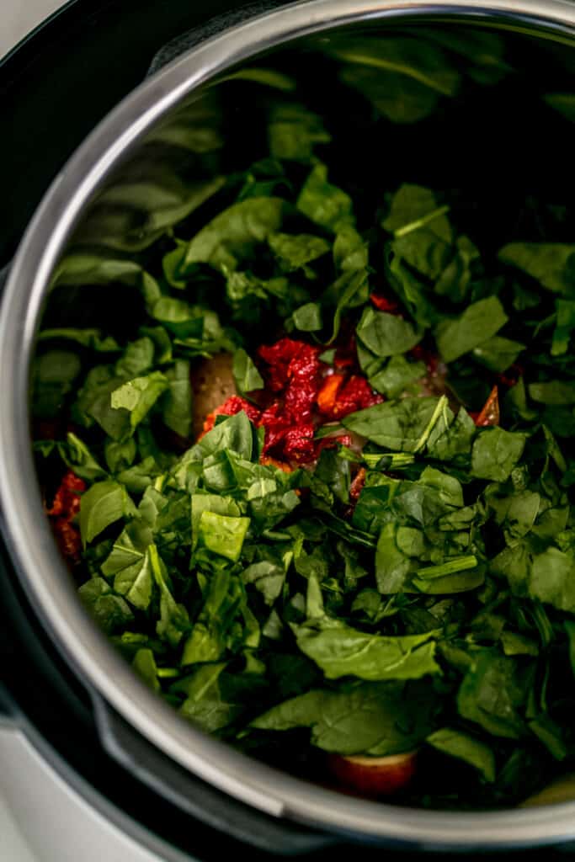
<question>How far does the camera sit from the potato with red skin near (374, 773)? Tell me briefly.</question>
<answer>0.433 m or so.</answer>
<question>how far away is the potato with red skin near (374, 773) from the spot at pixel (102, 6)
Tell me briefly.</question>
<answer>About 0.276 m.</answer>
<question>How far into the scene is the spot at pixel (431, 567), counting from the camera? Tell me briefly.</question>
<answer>Looks like 0.457 m.</answer>
